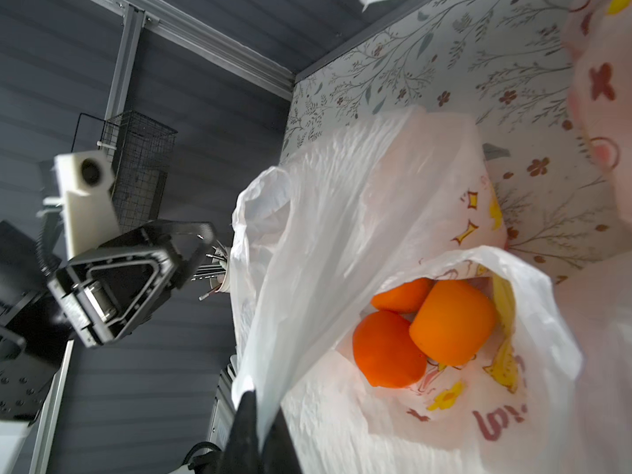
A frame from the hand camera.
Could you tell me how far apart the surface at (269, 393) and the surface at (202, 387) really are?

77.9 cm.

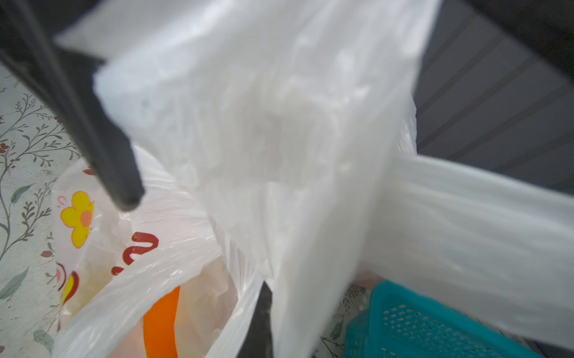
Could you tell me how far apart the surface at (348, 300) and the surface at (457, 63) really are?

43.7 cm.

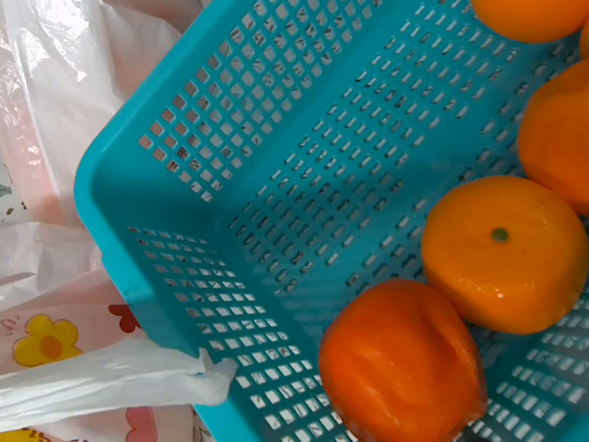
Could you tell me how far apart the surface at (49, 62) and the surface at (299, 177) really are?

17.9 cm.

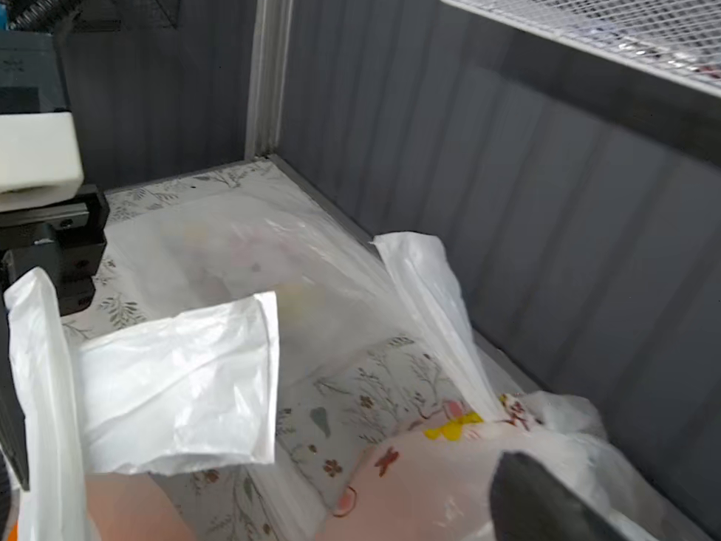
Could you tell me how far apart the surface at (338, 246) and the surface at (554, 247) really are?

25.1 cm.

